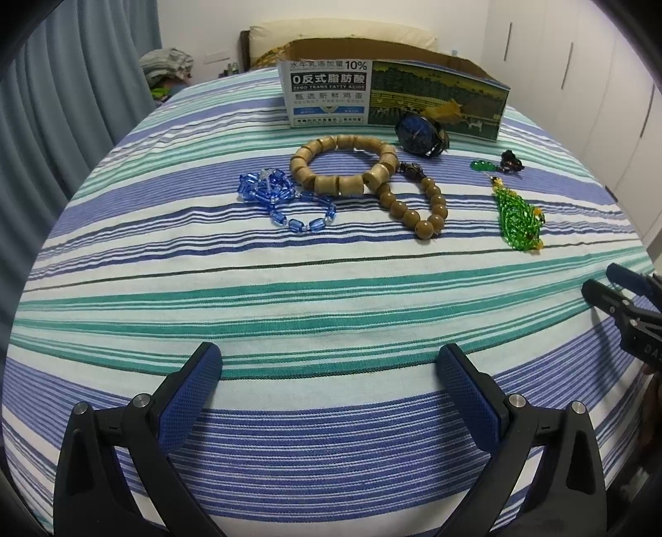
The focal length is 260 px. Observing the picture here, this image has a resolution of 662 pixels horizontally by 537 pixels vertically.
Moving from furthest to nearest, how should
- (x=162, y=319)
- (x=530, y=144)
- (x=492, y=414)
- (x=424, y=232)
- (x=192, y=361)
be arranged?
(x=530, y=144) > (x=424, y=232) > (x=162, y=319) > (x=192, y=361) > (x=492, y=414)

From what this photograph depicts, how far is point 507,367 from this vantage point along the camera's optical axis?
3.96 inches

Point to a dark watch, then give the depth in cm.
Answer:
(422,134), 19.6 cm

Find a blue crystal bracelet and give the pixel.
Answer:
(281, 200)

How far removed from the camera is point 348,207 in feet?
0.543

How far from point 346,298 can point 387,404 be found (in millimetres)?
54

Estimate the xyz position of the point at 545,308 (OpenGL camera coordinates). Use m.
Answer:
(0.138, -0.022, -0.119)

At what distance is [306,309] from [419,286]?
0.060 m

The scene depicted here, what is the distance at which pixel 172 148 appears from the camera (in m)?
0.236

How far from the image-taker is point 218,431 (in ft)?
0.283

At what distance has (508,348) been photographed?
10.6 centimetres

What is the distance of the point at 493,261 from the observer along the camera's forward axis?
0.461 ft

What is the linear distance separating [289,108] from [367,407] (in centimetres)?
27.1

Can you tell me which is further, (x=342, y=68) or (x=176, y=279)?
(x=342, y=68)

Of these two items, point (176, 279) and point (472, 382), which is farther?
point (176, 279)

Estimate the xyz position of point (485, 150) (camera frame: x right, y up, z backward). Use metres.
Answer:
(0.183, 0.145, -0.234)

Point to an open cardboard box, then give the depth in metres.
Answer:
(393, 96), 0.218 metres

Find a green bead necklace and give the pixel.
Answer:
[517, 216]

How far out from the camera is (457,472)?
74 mm

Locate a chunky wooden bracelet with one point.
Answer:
(344, 165)

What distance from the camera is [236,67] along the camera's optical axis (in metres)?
1.615

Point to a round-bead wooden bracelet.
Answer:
(418,204)

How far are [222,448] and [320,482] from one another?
0.043m
